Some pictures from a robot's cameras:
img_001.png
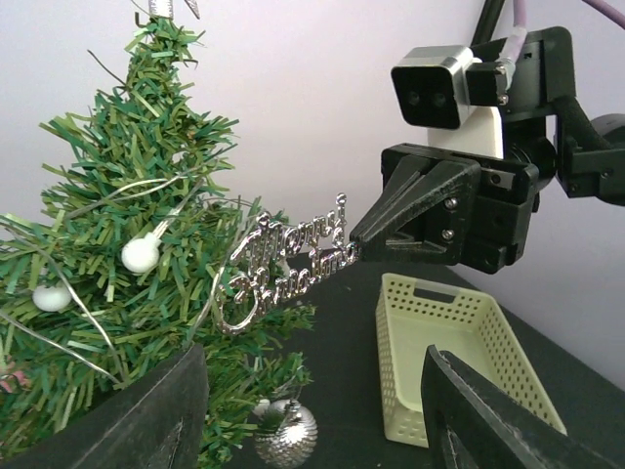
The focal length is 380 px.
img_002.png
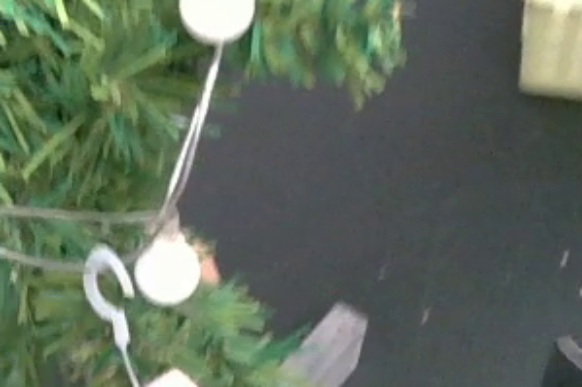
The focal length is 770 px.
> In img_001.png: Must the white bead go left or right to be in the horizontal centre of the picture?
Right
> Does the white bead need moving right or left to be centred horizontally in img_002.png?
Right
